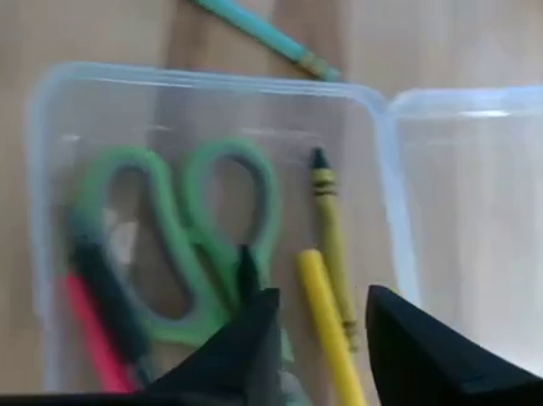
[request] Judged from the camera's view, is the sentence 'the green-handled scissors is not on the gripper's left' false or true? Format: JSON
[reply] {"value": "false"}
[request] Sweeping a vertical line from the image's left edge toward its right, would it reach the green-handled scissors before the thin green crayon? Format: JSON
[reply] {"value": "yes"}
